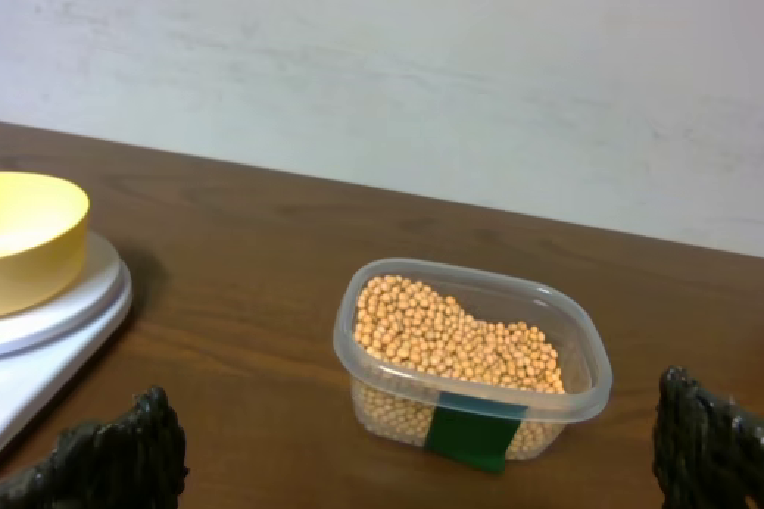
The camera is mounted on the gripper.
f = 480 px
To sit at the horizontal centre of the frame, the scale seen at <13, 355> should move right.
To line up with the gripper, the bowl seen at <13, 214> must be moved to the right in this image.
The green tape strip seen at <467, 436> sits, compared with the scale seen at <13, 355>, to the right in the photo.
The way the scale seen at <13, 355> must go, vertically in the frame, to land at the green tape strip seen at <467, 436> is down.
